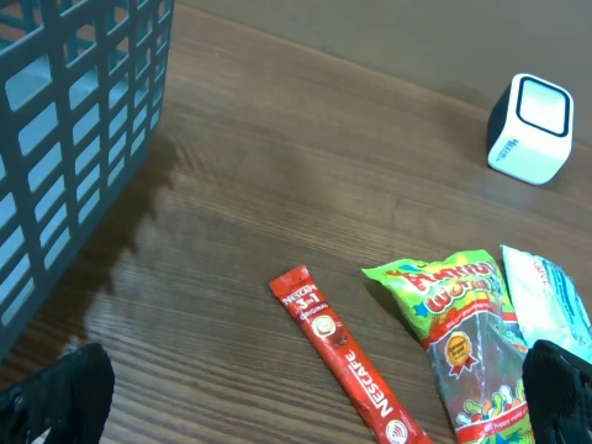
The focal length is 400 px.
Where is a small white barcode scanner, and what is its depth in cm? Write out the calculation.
Pixel: (532, 117)
Edge pixels: (513, 175), (550, 82)
Size in the image = √((550 - 513)² + (175 - 82)²) = 100 px
Physical size ≈ 13.5 cm
Depth = focal length × physical size / size in the image = 400 × 13.5 / 100 = 54.0 cm
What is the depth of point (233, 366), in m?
0.271
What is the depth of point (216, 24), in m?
0.582
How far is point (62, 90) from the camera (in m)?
0.177
